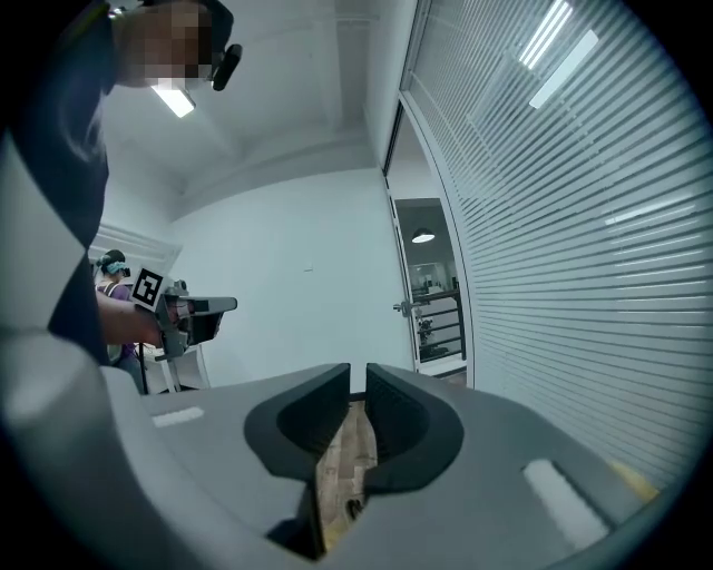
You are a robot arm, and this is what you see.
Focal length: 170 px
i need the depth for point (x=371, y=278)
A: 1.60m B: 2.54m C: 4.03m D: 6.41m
A: 1.60m
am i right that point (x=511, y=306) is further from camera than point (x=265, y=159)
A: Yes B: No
B: No
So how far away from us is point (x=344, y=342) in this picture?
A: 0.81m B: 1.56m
B: 1.56m
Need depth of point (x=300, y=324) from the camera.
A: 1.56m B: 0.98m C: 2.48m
A: 1.56m
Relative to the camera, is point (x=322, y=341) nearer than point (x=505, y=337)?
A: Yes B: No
B: No
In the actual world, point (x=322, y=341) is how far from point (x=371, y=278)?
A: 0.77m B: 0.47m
A: 0.77m
